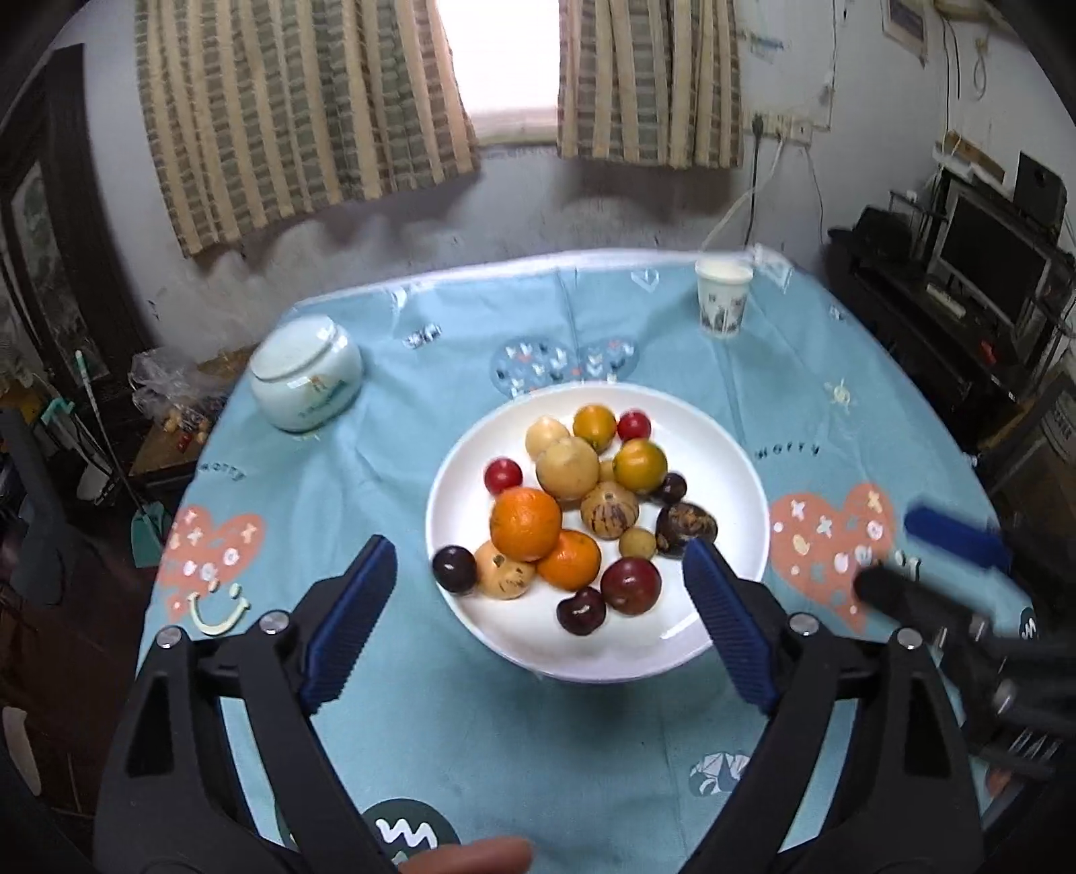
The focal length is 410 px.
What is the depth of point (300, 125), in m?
0.617
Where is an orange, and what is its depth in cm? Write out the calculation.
Location: (524, 520)
Opposite edges: (518, 560), (532, 488)
Size in the image = √((532 - 518)² + (560 - 488)²) = 73 px
Real size ≈ 4.5 cm
Depth = focal length · real size / size in the image = 410 · 4.5 / 73 = 25.3 cm
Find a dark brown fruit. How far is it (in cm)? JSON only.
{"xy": [685, 520], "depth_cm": 27.5}
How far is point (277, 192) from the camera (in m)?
0.773
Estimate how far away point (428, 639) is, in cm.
25.6
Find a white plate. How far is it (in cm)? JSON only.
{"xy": [629, 647], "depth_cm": 23.8}
